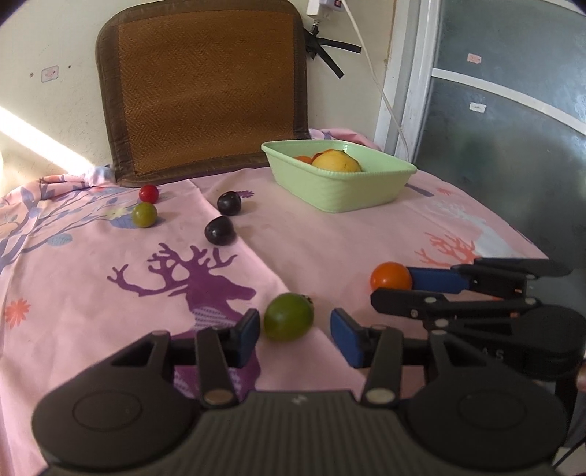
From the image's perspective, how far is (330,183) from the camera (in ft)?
0.908

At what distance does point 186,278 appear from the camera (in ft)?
0.643

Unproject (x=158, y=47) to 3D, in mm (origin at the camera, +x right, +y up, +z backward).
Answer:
(-229, 333, -304)

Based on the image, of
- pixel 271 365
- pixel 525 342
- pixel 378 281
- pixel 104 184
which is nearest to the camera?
pixel 525 342

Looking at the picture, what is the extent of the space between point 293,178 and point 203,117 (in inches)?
9.50

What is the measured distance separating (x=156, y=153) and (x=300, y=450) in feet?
1.608

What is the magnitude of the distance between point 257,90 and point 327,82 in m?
0.188

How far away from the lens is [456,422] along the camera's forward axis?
46mm

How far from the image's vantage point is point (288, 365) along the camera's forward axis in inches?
5.80

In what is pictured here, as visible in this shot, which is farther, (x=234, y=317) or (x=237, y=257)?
(x=237, y=257)

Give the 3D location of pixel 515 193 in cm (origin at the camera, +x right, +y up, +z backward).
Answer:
(46.5, 12.5, -44.0)

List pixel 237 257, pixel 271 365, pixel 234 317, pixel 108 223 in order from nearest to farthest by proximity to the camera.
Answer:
pixel 271 365
pixel 234 317
pixel 237 257
pixel 108 223

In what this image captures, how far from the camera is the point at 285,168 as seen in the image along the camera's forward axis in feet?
1.077

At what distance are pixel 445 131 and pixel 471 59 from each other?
20.0 cm

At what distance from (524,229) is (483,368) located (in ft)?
1.914

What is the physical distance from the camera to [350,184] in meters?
0.279

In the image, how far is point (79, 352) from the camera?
123mm

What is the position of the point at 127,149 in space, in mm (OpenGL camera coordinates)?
(-296, 175, -378)

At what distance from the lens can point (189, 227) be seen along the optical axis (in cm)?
25.5

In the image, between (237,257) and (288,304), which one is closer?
(288,304)

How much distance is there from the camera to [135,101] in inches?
13.44

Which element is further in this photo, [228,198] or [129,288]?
[228,198]
